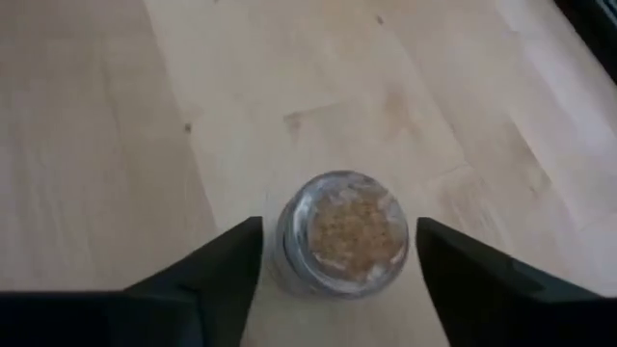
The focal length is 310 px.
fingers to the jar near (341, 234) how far 0.4 cm
